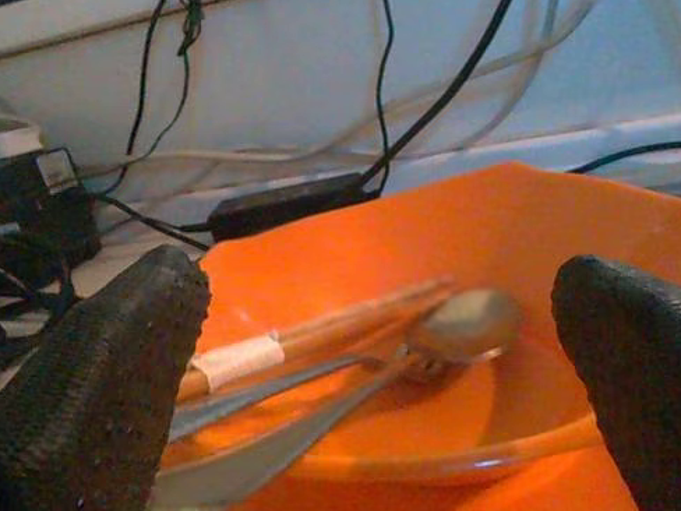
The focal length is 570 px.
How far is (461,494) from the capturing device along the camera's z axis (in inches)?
7.00

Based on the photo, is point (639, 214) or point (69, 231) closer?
point (639, 214)

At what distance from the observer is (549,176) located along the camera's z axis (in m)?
0.252

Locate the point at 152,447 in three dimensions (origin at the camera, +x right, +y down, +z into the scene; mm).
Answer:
(-26, 27, 80)

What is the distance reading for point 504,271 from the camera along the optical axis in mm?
250

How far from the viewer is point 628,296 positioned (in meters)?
0.080

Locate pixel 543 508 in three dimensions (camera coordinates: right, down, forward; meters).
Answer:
(0.059, 0.074, 0.168)

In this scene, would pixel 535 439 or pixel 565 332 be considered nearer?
pixel 565 332

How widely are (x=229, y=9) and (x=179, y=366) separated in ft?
1.442

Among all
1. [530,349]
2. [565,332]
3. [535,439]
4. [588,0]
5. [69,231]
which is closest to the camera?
[565,332]

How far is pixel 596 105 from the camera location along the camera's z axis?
0.449m

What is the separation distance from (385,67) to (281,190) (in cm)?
13.9

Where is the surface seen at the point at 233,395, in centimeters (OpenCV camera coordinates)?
(-3.1, 4.1, 16.5)

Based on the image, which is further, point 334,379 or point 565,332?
point 334,379

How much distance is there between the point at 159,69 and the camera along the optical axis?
49.8 centimetres

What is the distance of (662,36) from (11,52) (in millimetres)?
574

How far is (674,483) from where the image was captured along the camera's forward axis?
72mm

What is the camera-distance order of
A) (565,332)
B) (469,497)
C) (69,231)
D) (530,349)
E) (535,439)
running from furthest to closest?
(69,231) → (530,349) → (469,497) → (535,439) → (565,332)

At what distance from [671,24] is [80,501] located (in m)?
0.485

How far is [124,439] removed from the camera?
0.071 metres

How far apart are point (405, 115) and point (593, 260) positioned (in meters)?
0.389

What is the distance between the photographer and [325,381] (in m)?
0.207
